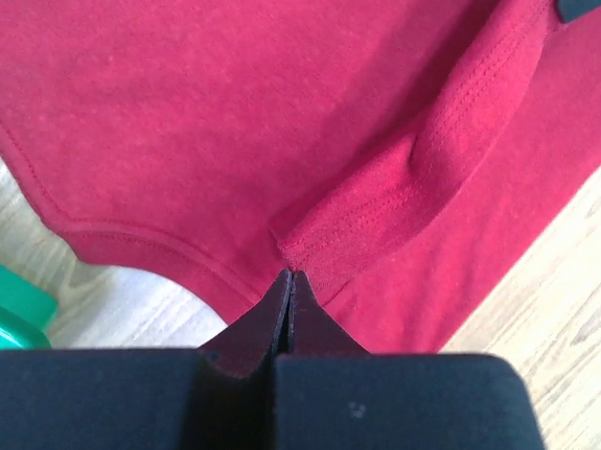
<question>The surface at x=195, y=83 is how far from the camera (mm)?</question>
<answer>199</answer>
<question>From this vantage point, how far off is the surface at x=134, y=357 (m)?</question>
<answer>0.034</answer>
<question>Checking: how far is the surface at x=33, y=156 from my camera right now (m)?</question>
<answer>0.194</answer>
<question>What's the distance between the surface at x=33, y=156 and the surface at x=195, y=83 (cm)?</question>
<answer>8.3</answer>
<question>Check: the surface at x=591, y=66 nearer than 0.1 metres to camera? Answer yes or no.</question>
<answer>No.</answer>
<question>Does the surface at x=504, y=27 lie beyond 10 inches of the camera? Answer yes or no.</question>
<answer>No.</answer>
